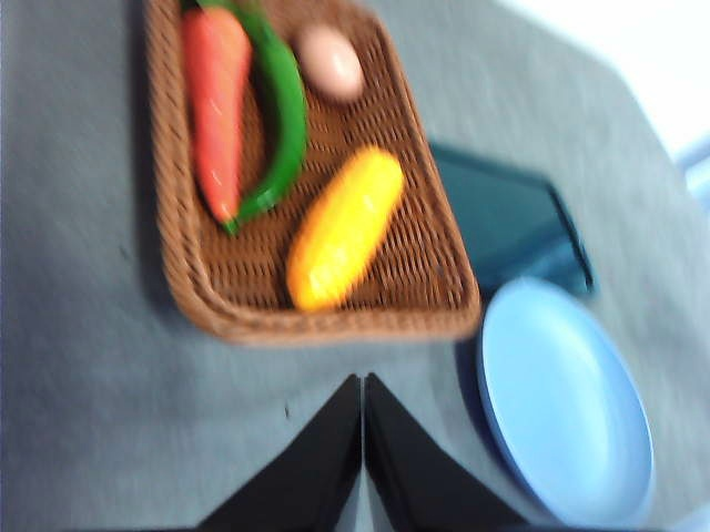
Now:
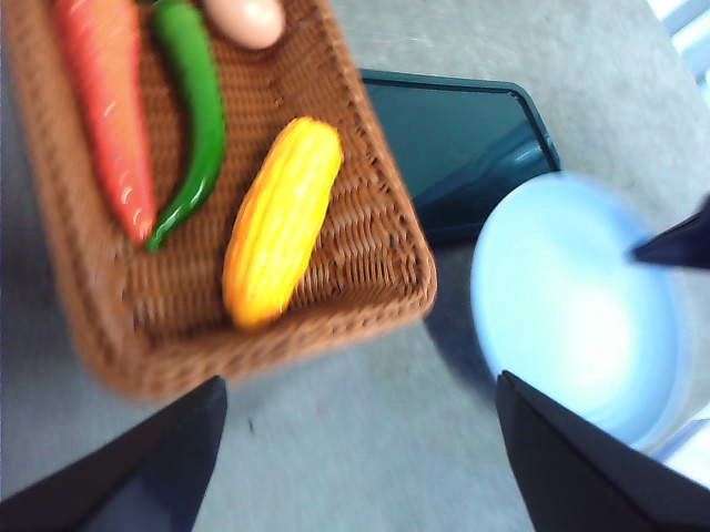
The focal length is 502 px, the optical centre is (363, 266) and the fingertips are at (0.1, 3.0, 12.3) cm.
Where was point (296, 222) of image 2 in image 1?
[359, 227]
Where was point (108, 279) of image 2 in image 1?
[198, 240]
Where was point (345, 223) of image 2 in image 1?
[396, 244]
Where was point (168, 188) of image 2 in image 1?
[247, 186]
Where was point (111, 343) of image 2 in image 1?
[201, 281]
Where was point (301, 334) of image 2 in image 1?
[357, 316]
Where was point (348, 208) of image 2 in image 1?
[400, 231]
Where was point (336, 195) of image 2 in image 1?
[391, 218]
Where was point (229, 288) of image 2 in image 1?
[293, 273]
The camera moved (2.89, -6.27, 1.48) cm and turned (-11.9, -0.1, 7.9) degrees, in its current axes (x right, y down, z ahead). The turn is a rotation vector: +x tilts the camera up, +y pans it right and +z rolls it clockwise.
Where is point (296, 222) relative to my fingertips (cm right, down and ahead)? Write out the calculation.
Same point in image 1: (359, 227)
Lens distortion: small
With the camera's turn undone = (359, 227) rotated by (11.9, 0.1, -7.9) degrees = (347, 120)
Disparity in y = 120 - 222 = -102 px
Pixels from centre = 120 - 266 = -146 px
Depth = (focal length * move down - pixels from centre * move ahead) / disparity = (502 * (-6.27) - (-146) * 1.48) / (-102) = (-3147.54 - (-216.08)) / (-102) = -2931.46 / (-102) = 28.7 cm
Right of the camera = (x - centre x) * depth / focal length = (296 - 363) * 28.7 / 502 = -3.8 cm
Down from the camera = (y - centre y) * depth / focal length = (222 - 266) * 28.7 / 502 = -2.5 cm
Offset = (right, down, depth) - fingertips = (-3.8, -2.5, 28.7) - (0.1, 3.0, 12.3) = (-3.9, -5.5, 16.4) cm
Between the fingers? no
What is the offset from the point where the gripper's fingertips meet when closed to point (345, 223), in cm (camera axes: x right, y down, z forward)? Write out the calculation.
Same point in image 1: (396, 244)
Lens distortion: small
With the camera's turn undone = (396, 244) rotated by (11.9, 0.1, -7.9) degrees = (387, 133)
Disparity in y = 133 - 223 = -90 px
Pixels from centre = 133 - 266 = -133 px
Depth = (focal length * move down - pixels from centre * move ahead) / disparity = (502 * (-6.27) - (-133) * 1.48) / (-90) = (-3147.54 - (-196.84)) / (-90) = -2950.7 / (-90) = 32.8 cm
Right of the camera = (x - centre x) * depth / focal length = (345 - 363) * 32.8 / 502 = -1.2 cm
Down from the camera = (y - centre y) * depth / focal length = (223 - 266) * 32.8 / 502 = -2.8 cm
Offset = (right, down, depth) - fingertips = (-1.2, -2.8, 32.8) - (0.1, 3.0, 12.3) = (-1.3, -5.8, 20.5) cm
Between the fingers? no
